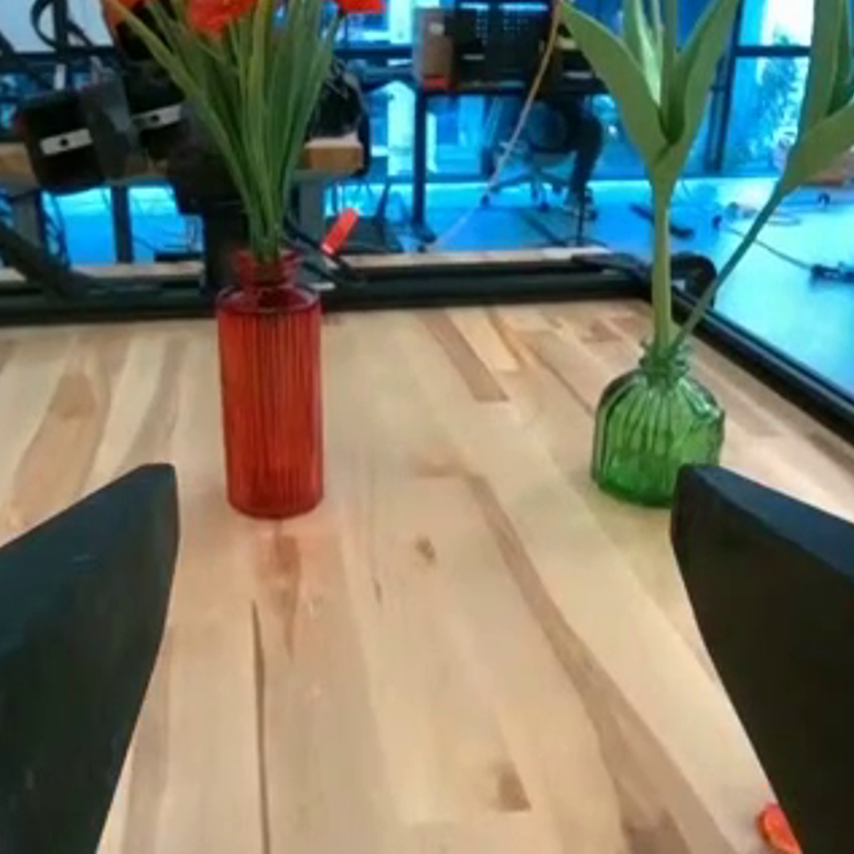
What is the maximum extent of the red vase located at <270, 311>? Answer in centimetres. Around 12.9 centimeters long.
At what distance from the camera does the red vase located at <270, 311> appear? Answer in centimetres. The depth is 41.4 centimeters.
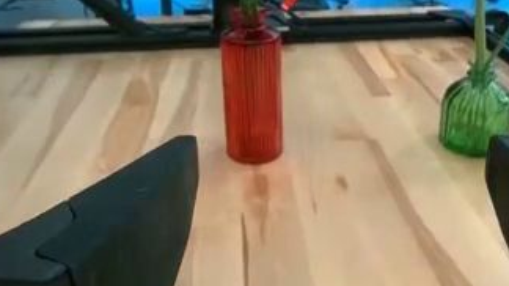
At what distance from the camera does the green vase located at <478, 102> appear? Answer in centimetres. The depth is 44.3 centimeters.
